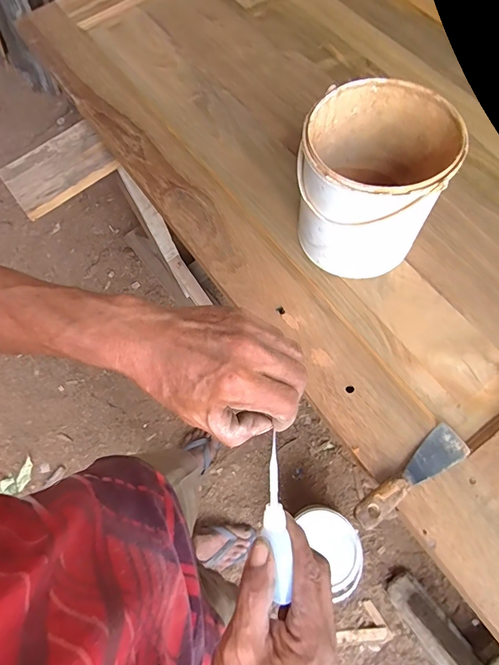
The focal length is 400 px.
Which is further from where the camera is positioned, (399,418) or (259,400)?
(399,418)

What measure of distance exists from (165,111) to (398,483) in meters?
0.75

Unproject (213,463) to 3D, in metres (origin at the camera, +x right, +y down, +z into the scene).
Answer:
(-0.112, 0.414, 1.271)

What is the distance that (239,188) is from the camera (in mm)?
687

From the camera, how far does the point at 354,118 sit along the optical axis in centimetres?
54.7

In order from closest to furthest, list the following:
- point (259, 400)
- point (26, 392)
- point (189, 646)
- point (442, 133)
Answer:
point (259, 400)
point (189, 646)
point (442, 133)
point (26, 392)

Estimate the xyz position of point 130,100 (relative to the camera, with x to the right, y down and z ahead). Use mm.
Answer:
(-230, -451, 783)

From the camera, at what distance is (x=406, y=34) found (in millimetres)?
830

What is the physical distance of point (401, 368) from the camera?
21.94 inches

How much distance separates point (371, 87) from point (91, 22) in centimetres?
72.5

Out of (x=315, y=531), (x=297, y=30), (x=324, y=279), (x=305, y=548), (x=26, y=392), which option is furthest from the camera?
(x=26, y=392)

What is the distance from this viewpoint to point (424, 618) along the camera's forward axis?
3.365ft

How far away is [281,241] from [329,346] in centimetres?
19.0

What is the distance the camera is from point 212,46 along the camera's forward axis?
0.84m

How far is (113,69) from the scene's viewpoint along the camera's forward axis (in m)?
0.83

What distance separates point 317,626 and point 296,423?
1.04 metres

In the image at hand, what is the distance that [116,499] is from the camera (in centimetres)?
48.8

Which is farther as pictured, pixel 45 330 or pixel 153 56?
pixel 153 56

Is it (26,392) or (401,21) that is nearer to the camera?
(401,21)

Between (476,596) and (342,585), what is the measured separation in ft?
1.98

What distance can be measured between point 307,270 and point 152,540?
0.42 metres

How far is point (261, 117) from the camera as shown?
29.63 inches

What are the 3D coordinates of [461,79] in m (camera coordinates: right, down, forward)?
(0.405, -0.484, 0.772)
